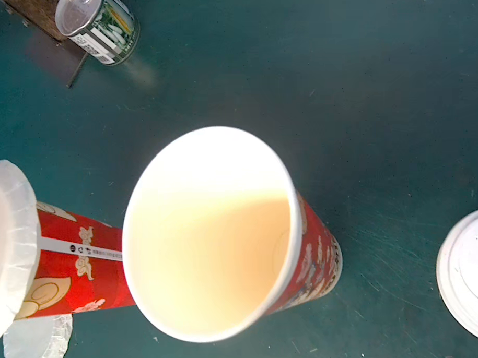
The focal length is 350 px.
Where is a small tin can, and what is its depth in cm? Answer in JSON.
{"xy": [96, 21], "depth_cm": 40.3}
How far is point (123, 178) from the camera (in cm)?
41.3
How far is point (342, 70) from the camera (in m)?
0.333
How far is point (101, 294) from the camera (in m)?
0.277
